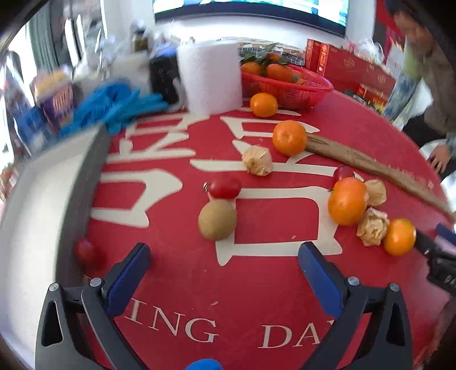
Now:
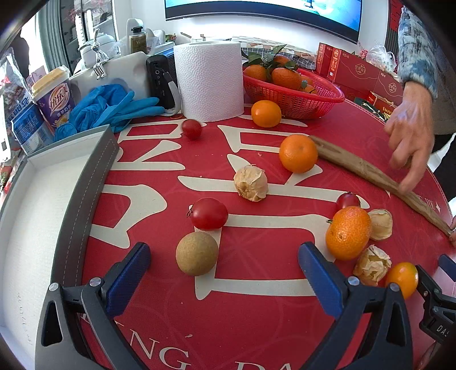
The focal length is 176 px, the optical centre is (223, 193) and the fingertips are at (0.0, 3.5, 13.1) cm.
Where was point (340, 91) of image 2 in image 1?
[329, 83]
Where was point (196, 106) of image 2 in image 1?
[199, 101]
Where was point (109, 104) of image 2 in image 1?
[114, 103]
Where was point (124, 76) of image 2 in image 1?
[129, 76]
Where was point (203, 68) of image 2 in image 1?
[205, 66]
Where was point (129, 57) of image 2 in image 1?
[132, 58]
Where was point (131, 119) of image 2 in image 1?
[137, 114]
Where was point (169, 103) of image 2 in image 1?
[173, 99]
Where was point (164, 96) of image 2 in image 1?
[167, 93]
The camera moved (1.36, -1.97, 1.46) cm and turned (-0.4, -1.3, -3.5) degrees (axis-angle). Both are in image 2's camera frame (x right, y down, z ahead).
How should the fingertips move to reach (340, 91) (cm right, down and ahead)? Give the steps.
Same point in image 1: (329, 83)
Lens distortion: too large to triangulate
Depth ≈ 19.0 cm
Right of the camera ≈ 17.9 cm
Down from the camera ≈ -15.7 cm
From the fingertips = (right, down, depth) − fingertips = (17.9, -15.7, 19.0) − (0.0, 3.5, 13.1) = (17.9, -19.2, 5.9) cm
Between the fingers? no
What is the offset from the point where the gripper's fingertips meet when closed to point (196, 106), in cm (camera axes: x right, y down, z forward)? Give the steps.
Same point in image 1: (199, 101)
Lens distortion: noticeable, but triangulation still works here
With the camera's turn undone = (199, 101) rotated by (0.4, 1.3, 3.5) degrees = (209, 98)
Shift in x = 209 − 196 = 13 px
Pixels from centre = 209 − 223 = -14 px
Depth = (focal length × move right − pixels from centre × move ahead) ÷ shift = (176 × 1.36 − (-14) × 1.46) ÷ 13 = (239.36 − (-20.44)) ÷ 13 = 259.8 ÷ 13 = 20.0 cm
Right of the camera ≈ -3.5 cm
Down from the camera ≈ -11.1 cm
From the fingertips = (right, down, depth) − fingertips = (-3.5, -11.1, 20.0) − (0.0, 3.5, 13.1) = (-3.5, -14.6, 6.9) cm
Between the fingers? no
